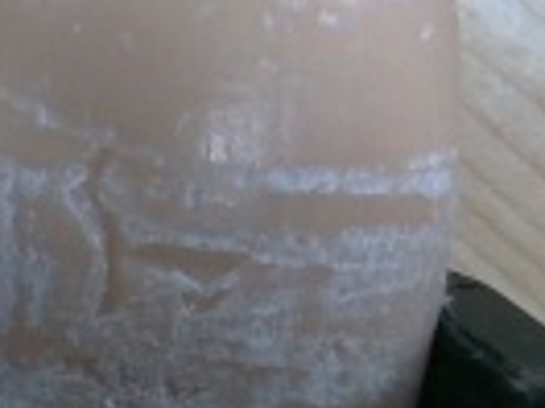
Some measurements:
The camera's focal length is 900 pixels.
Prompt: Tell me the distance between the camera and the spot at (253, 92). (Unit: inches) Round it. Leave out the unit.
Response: 3

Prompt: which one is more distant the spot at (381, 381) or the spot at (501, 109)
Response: spot at (501, 109)

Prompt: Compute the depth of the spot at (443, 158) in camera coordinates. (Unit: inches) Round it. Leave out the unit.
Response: 3

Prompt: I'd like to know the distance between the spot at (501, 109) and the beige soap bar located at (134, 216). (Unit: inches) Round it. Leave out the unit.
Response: 3

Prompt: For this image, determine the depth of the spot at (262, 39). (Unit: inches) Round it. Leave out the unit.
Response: 3

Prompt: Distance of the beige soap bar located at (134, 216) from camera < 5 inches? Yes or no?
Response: yes

